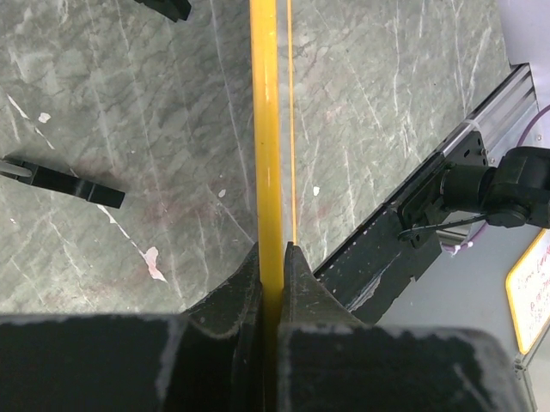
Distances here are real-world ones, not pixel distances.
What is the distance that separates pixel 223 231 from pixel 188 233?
3.3 centimetres

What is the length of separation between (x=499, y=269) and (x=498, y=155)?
203 millimetres

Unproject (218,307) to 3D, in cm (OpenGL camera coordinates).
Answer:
(-1.2, -2.3, -8.3)

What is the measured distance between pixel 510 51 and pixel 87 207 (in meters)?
0.662

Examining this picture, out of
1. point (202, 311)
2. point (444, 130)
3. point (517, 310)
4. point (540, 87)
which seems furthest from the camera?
point (517, 310)

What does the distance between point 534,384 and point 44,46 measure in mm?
980

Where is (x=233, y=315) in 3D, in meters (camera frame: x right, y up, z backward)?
(-0.009, -0.023, -0.078)

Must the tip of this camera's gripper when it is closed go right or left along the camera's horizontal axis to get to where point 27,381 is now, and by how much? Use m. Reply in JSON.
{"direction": "left", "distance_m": 0.024}

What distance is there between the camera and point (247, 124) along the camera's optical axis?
1.121ft

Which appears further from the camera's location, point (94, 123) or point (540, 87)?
point (540, 87)

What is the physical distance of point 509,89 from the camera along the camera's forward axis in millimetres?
573

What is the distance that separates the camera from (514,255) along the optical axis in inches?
25.53

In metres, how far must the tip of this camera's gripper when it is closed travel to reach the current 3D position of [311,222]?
0.248

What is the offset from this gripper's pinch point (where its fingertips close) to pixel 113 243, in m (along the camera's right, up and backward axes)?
(-0.128, -0.011, -0.146)

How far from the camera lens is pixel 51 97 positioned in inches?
10.34

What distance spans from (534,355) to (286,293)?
89.9 centimetres

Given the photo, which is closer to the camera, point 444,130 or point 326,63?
point 326,63

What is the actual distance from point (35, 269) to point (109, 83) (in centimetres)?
14.4

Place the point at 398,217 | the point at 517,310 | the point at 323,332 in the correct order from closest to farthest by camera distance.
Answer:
the point at 323,332
the point at 398,217
the point at 517,310

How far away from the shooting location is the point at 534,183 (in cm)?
38.1

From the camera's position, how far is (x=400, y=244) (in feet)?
1.543

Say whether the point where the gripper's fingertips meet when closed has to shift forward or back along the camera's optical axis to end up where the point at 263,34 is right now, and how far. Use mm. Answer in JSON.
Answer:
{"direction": "back", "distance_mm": 61}

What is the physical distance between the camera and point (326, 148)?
394 mm

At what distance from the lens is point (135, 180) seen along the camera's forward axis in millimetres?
298

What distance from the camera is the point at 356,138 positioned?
0.414 m

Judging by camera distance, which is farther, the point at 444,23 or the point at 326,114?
the point at 444,23

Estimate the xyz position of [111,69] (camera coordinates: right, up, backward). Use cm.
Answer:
(-12.0, 10.1, -27.9)
